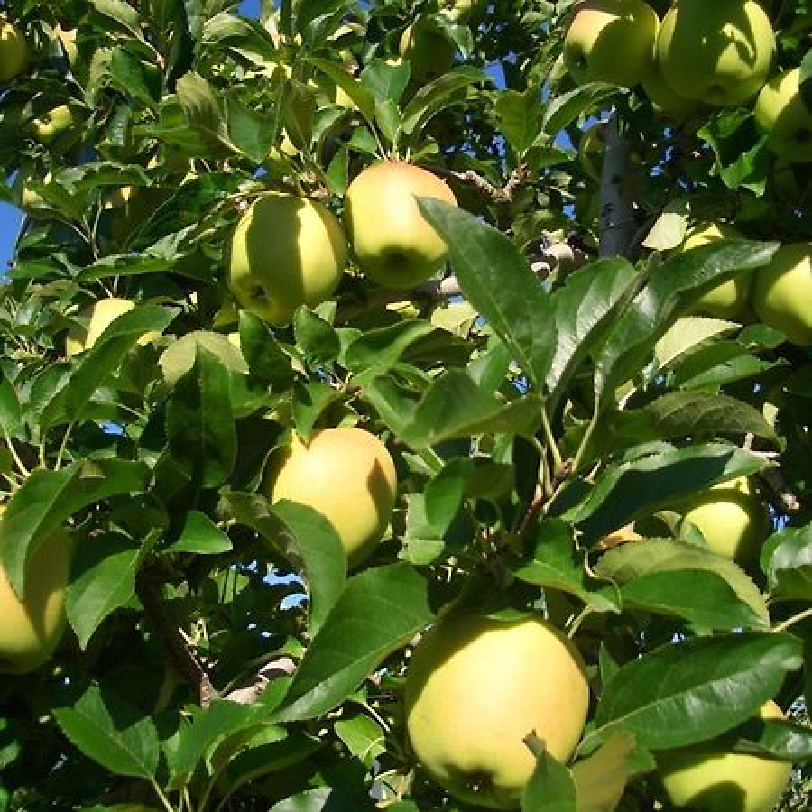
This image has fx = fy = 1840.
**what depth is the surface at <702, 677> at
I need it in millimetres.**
About 809 mm

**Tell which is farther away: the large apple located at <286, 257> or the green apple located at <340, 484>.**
The large apple

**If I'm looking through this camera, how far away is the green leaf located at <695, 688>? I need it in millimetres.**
About 811 mm

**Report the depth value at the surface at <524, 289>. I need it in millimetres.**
About 817 mm

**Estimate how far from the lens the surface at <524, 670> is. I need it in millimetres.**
About 811 mm

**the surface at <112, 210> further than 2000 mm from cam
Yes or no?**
No

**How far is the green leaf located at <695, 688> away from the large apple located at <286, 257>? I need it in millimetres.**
About 407 mm

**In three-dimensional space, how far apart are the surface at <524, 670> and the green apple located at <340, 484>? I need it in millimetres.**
About 176 mm

